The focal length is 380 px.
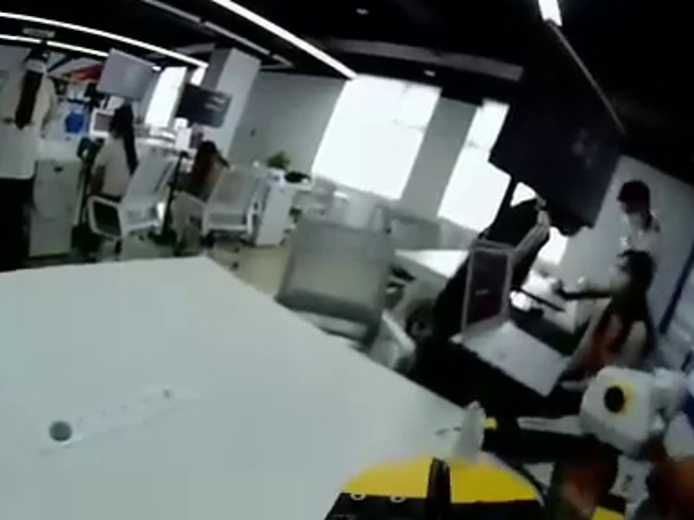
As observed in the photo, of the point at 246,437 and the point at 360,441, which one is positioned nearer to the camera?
the point at 246,437

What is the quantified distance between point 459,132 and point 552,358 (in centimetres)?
405.8

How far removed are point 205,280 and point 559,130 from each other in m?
1.00

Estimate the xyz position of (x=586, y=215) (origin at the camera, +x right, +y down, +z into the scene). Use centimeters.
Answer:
(69.2, -13.8, 95.8)

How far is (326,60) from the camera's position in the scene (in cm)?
450.7

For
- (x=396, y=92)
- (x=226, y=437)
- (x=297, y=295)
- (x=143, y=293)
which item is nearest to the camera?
(x=226, y=437)

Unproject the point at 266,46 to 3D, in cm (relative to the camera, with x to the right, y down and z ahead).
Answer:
(-137.4, -314.7, 502.1)

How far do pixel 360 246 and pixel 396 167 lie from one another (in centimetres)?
342.9

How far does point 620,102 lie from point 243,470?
370.9 cm

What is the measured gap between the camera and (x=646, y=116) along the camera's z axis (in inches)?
96.61

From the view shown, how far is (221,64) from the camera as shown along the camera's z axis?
526.0 centimetres

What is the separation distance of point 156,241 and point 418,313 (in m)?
2.48

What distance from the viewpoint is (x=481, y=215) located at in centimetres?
431.2

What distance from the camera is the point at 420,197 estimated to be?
4687 millimetres

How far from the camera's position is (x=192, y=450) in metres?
0.47

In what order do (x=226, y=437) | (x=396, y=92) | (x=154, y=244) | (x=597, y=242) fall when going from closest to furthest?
(x=226, y=437) < (x=154, y=244) < (x=597, y=242) < (x=396, y=92)

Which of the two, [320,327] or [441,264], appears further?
[441,264]

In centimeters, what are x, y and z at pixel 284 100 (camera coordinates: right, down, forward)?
(-108.6, -248.5, 564.2)

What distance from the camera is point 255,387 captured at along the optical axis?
0.67m

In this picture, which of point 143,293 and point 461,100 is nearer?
point 143,293

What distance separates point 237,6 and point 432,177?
312.1 centimetres

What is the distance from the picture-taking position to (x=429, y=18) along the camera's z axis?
3.17 metres

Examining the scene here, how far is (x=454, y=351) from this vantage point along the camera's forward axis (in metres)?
0.87
